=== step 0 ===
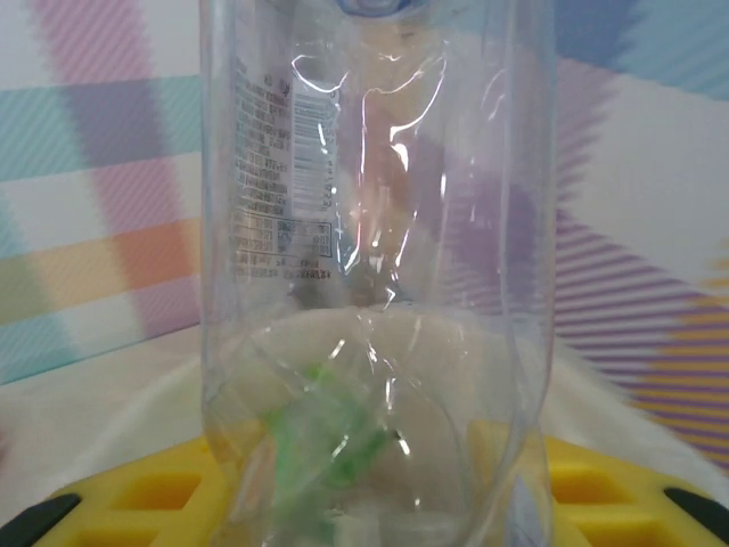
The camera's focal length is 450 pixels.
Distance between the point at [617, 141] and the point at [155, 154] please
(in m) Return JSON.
{"value_m": 0.473}

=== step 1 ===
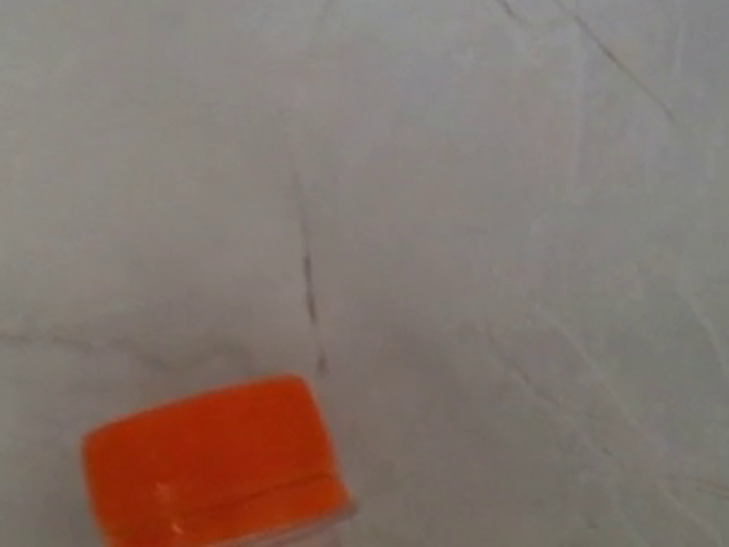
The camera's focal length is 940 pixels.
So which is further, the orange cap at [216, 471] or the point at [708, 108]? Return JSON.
{"value": "point at [708, 108]"}

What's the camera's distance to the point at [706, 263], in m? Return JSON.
{"value_m": 0.150}

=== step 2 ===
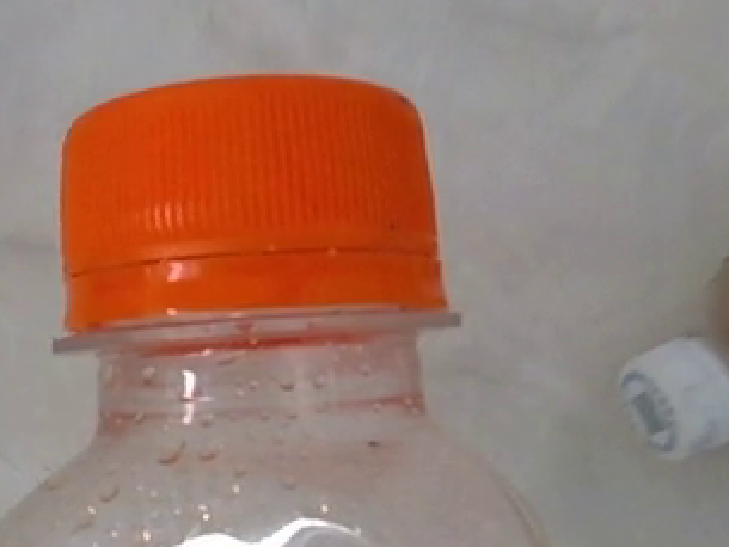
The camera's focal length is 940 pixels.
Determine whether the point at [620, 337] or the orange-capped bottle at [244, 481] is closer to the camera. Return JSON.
{"value": "orange-capped bottle at [244, 481]"}

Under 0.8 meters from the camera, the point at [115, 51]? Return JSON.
{"value": true}

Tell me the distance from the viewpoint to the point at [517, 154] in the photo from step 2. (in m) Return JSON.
{"value_m": 0.324}

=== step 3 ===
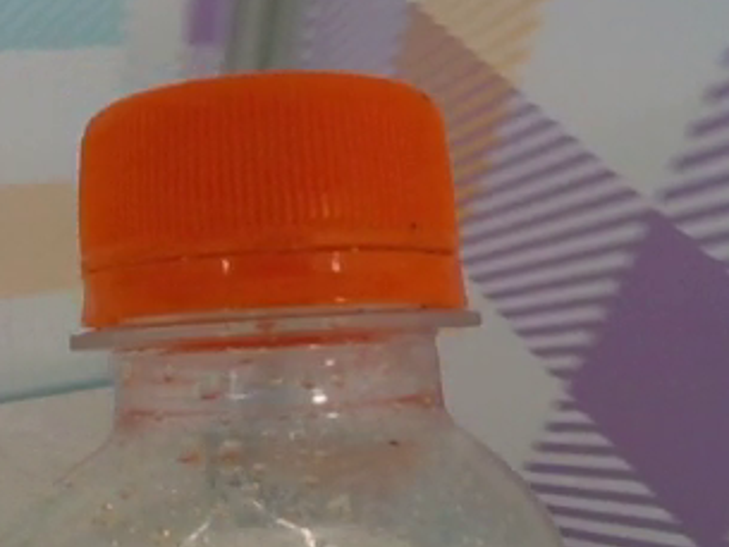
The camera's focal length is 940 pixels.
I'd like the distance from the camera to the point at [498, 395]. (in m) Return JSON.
{"value_m": 0.424}

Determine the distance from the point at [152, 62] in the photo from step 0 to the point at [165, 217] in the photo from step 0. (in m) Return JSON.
{"value_m": 0.183}

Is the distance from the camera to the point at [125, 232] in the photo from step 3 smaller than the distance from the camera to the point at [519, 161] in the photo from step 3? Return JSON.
{"value": true}

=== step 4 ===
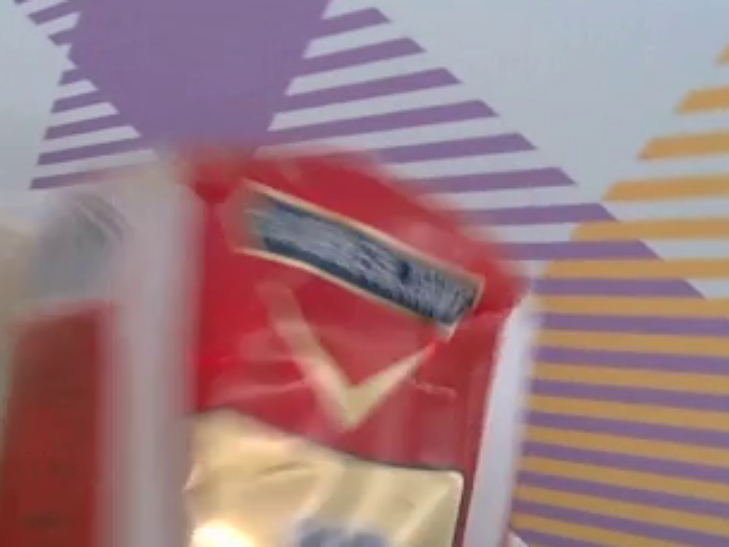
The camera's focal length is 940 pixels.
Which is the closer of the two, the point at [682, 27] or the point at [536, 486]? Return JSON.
{"value": "point at [682, 27]"}

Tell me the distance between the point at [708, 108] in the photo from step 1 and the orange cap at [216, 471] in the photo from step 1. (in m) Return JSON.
{"value_m": 0.097}

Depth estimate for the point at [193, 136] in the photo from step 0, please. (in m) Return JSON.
{"value_m": 0.530}

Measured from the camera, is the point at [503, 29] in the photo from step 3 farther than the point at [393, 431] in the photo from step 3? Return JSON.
{"value": true}

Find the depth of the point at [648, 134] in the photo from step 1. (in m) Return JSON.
{"value_m": 0.149}

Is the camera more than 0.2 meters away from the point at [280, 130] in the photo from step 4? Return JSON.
{"value": true}

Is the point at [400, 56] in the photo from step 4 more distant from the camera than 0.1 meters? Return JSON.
{"value": true}

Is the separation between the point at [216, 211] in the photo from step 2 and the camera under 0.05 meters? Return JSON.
{"value": false}

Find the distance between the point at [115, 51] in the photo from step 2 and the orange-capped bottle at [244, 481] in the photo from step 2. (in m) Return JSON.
{"value_m": 0.275}

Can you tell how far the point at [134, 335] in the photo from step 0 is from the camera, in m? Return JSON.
{"value_m": 0.638}

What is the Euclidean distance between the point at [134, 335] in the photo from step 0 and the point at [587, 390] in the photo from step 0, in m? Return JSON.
{"value_m": 0.581}

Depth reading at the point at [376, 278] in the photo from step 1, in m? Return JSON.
{"value_m": 0.139}

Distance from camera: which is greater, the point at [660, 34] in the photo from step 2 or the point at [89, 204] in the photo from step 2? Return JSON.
{"value": "point at [660, 34] in the photo from step 2"}

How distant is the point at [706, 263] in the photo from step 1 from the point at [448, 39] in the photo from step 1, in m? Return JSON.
{"value_m": 0.052}

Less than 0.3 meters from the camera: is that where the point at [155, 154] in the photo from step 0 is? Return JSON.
{"value": false}

